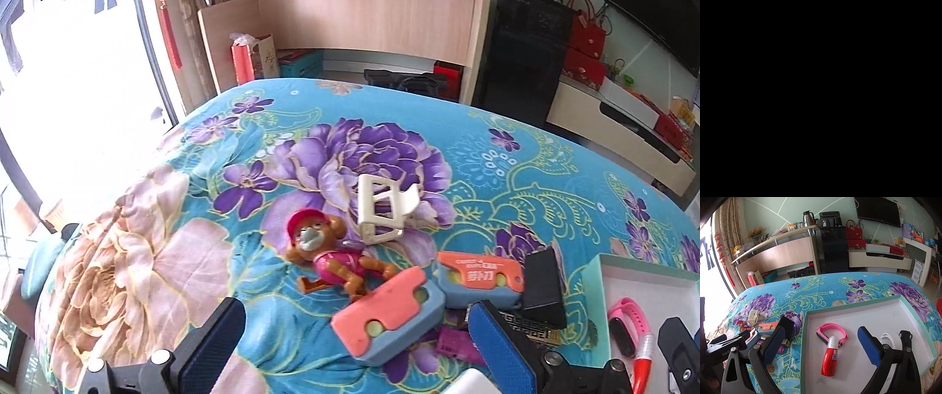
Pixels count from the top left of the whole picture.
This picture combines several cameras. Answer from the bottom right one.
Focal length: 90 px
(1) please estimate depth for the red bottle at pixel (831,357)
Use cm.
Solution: About 13 centimeters.
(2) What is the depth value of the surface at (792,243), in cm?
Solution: About 115 centimeters.
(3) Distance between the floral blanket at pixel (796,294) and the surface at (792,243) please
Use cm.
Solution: About 122 centimeters.
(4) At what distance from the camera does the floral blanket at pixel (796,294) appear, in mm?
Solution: About 337 millimeters.
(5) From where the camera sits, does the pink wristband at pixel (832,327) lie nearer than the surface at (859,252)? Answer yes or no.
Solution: Yes.
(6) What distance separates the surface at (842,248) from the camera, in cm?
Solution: About 104 centimeters.
